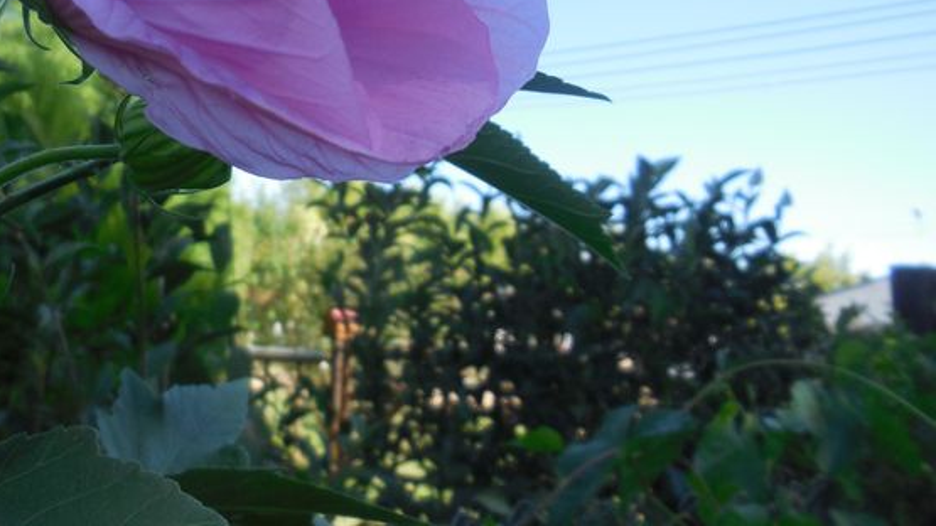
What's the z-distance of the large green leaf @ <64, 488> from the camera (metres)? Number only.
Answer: 0.372
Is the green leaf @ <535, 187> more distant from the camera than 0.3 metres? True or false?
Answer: True
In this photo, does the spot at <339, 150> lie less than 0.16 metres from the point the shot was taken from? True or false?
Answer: False
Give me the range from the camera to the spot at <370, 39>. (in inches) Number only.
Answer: 14.2
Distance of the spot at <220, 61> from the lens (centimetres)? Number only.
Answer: 34.4
